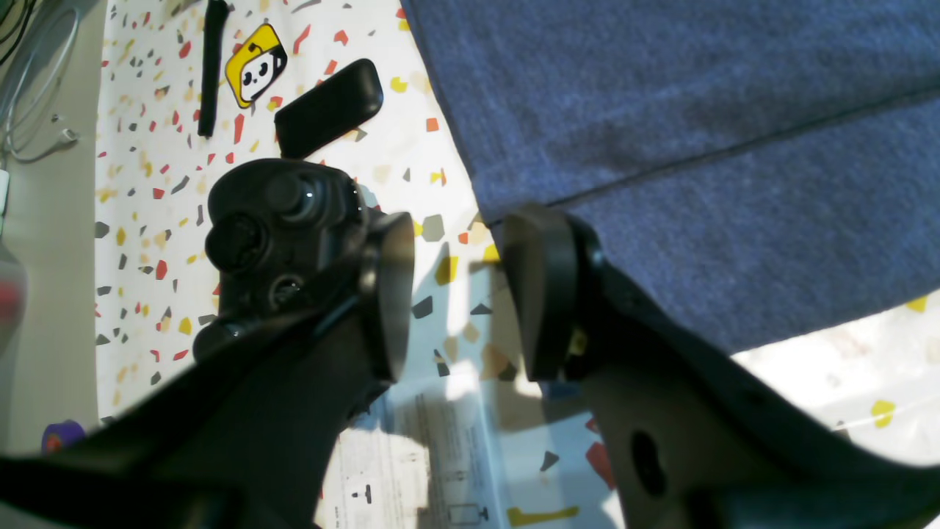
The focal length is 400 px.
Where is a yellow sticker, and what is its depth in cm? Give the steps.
Pixel: (255, 65)
Edges: (232, 90), (279, 40)
Size in the image = √((279 − 232)² + (90 − 40)²) = 69 px
Physical size ≈ 4.9 cm
Depth = focal length × physical size ÷ size in the image = 400 × 4.9 ÷ 69 = 28.4 cm
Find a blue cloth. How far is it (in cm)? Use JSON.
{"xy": [720, 123], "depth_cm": 14.8}
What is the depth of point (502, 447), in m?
0.162
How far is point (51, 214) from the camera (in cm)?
36.1
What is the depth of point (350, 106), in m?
0.224
